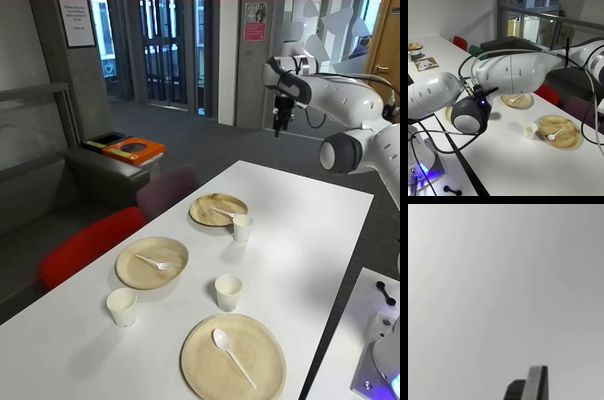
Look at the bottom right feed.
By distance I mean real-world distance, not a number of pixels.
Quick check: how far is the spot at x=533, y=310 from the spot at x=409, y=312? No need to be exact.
Somewhere around 0.16 m.
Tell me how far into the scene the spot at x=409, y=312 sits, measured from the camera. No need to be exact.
It's roughly 0.56 m from the lens.
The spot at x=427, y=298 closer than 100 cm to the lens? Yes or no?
yes
